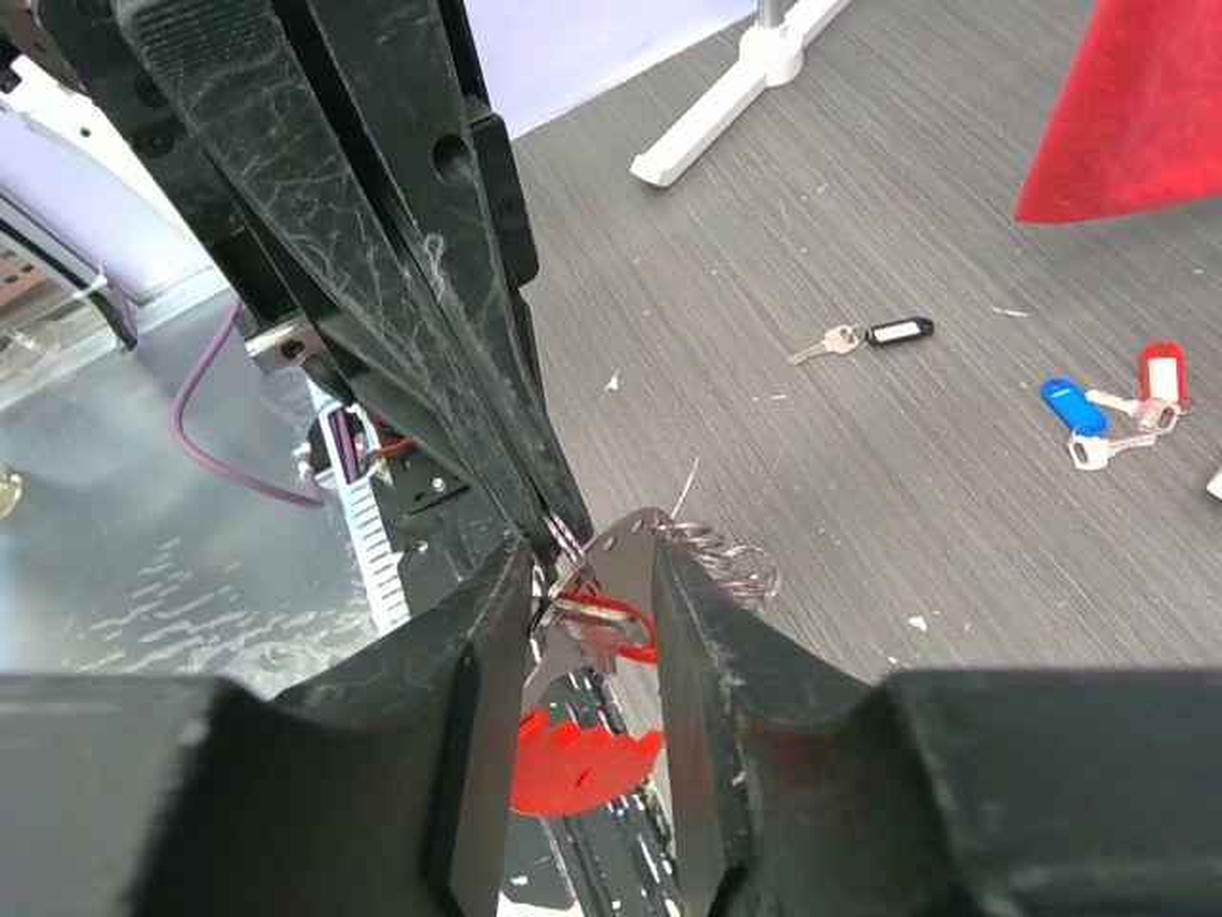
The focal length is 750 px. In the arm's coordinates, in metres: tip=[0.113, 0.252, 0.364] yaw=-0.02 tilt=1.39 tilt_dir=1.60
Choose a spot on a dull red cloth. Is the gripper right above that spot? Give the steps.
Dull red cloth: pixel (1131, 144)
Spot straight below the gripper: (612, 591)
Gap right in the picture ≈ 0.236 m
Gap up in the picture ≈ 0.266 m
Picture right, in the arm's axes = (cos(yaw), sin(yaw)) = (cos(-0.02), sin(-0.02)) = (1.000, -0.020)
Picture up, in the arm's axes = (-sin(yaw), cos(yaw)) = (0.020, 1.000)
Move = gap right * picture right + gap up * picture up = 0.236 * (1.000, -0.020) + 0.266 * (0.020, 1.000) = (0.241, 0.261) m
Goal = tip + move = (0.113, 0.252) + (0.241, 0.261) = (0.354, 0.513) m
Length of the move = sqrt(0.241^2 + 0.261^2) = 0.355 m
Lined up (within 0.02 m)? 0.355 >= 0.02, so no
